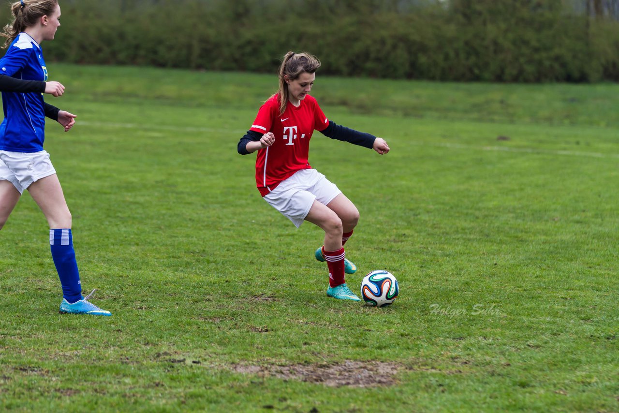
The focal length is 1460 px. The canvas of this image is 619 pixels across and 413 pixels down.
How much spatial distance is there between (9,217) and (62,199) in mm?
7762

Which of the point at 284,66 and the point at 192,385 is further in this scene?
the point at 284,66

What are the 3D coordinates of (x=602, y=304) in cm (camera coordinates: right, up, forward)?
(232, -78, 1157)

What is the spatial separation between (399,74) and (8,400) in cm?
6286

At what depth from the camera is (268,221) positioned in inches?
737

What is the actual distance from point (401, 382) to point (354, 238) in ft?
28.7

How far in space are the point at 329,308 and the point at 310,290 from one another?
1207mm

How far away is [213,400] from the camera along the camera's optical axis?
7.62m

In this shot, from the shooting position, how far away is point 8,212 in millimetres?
10641

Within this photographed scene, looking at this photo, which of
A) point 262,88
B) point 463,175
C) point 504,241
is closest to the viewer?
point 504,241

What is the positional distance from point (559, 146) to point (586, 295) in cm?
2366

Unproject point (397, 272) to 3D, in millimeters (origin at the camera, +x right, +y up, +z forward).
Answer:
(835, -625, 13805)

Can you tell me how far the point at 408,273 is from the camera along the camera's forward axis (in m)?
13.7

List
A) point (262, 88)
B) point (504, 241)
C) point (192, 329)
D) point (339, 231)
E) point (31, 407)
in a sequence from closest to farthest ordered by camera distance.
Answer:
point (31, 407) < point (192, 329) < point (339, 231) < point (504, 241) < point (262, 88)

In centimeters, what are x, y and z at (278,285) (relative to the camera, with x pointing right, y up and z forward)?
(-27, -69, 1280)

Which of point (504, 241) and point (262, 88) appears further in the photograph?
point (262, 88)

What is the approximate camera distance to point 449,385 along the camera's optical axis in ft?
26.6

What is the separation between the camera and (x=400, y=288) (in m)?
12.7

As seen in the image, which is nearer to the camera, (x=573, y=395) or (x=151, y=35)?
(x=573, y=395)

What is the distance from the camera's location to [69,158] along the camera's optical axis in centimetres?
2844

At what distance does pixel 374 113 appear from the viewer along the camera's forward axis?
2133 inches

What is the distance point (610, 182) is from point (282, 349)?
17.1 metres

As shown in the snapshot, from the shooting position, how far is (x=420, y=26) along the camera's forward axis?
70625 mm
